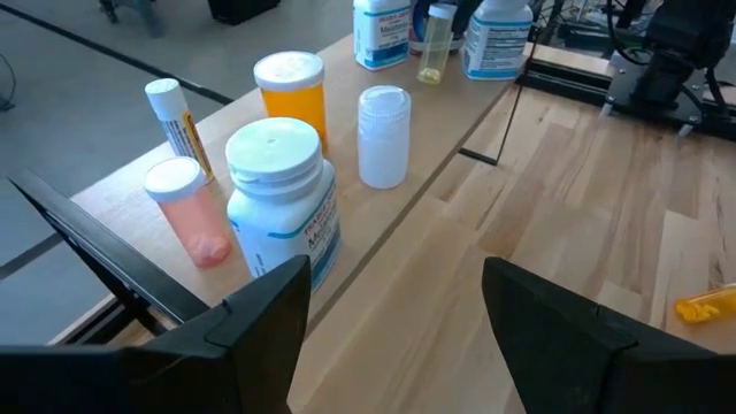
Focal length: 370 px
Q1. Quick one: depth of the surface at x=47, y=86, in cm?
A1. 234 cm

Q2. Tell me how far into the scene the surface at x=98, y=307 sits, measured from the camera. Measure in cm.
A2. 35 cm

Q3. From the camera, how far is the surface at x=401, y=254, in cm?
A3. 40 cm

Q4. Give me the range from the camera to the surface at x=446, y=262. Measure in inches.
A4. 15 in

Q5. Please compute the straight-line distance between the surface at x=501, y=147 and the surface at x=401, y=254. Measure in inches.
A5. 8 in

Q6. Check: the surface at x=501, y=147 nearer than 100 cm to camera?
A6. Yep

